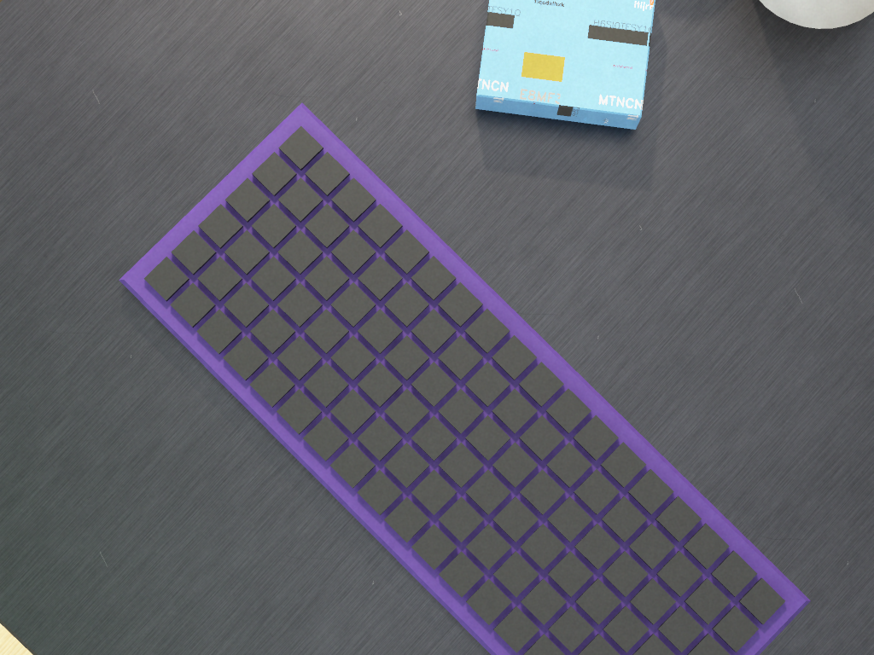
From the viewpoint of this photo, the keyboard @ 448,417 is 87.7 cm away.
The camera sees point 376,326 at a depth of 88.3 cm.
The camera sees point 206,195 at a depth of 89.6 cm.
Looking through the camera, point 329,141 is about 89.8 cm away.
